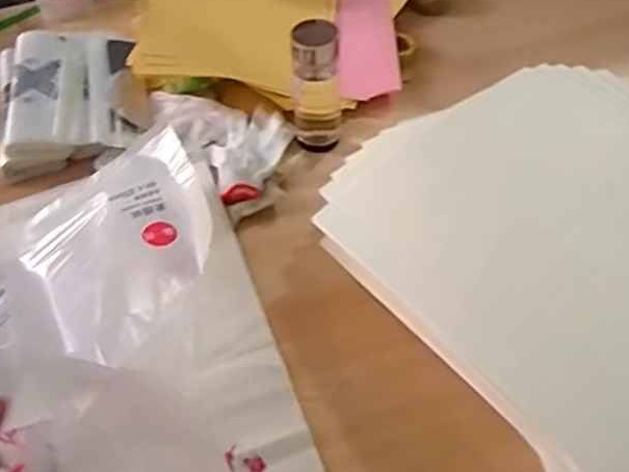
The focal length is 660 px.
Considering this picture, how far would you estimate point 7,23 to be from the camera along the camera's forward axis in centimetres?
115.0

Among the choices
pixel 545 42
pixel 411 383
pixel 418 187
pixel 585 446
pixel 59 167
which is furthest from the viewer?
pixel 545 42

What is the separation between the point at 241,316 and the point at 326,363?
4.24 inches

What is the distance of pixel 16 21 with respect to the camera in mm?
1149

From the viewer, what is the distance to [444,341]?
2.407ft

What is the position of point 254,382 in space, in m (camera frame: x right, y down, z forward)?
(-0.066, 0.152, 0.722)

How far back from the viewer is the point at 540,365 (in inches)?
27.53

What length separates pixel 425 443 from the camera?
679 mm

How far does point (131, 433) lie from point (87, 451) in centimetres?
4.4

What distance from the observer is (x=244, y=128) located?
94.6 cm

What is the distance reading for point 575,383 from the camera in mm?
684

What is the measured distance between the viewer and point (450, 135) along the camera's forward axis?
82.5cm

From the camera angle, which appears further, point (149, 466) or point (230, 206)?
point (230, 206)

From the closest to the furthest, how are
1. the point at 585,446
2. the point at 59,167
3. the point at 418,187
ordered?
the point at 585,446 < the point at 418,187 < the point at 59,167

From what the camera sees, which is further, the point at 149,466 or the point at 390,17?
the point at 390,17

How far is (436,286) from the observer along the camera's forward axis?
0.756 metres

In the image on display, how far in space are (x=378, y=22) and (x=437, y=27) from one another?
0.098 metres

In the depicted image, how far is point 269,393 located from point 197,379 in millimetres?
78

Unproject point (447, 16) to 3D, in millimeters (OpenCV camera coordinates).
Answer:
(228, -378, 1111)

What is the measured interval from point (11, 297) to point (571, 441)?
61.4 cm

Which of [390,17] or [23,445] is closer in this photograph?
[23,445]

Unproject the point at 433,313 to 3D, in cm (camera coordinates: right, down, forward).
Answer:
(12.7, 8.1, 74.8)

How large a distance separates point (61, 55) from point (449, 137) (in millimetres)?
615
